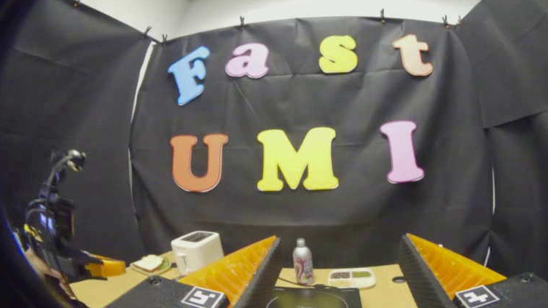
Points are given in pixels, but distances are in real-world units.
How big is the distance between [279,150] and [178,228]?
2.321 ft

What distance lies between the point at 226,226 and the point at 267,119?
2.013ft

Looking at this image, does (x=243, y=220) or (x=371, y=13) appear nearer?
(x=243, y=220)

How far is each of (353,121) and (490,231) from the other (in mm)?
947

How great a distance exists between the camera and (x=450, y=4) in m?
1.38

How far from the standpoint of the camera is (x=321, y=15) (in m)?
1.29

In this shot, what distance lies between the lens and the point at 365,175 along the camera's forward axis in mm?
975

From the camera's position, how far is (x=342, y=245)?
946mm

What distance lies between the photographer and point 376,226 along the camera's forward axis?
3.018ft

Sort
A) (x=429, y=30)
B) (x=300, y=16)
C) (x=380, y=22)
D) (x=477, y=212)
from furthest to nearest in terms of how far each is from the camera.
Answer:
1. (x=300, y=16)
2. (x=380, y=22)
3. (x=429, y=30)
4. (x=477, y=212)

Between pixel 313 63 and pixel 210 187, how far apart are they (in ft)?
2.92

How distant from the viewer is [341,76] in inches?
44.12

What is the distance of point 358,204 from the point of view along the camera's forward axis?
0.96 metres

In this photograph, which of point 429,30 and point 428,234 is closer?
point 428,234

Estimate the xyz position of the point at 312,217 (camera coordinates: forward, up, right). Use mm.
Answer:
(1002, -320, 159)

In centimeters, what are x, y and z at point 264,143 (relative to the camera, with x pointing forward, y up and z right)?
(111.9, 5.4, -4.8)

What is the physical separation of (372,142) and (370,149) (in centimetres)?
4.1

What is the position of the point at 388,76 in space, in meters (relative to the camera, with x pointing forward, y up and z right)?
(1.037, 0.461, 0.562)

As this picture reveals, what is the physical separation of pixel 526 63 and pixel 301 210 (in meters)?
1.25

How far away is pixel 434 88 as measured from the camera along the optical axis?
3.002 feet

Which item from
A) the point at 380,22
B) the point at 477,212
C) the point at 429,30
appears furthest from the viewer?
the point at 380,22

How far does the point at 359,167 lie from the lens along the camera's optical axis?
995 mm

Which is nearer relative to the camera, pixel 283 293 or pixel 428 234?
pixel 283 293
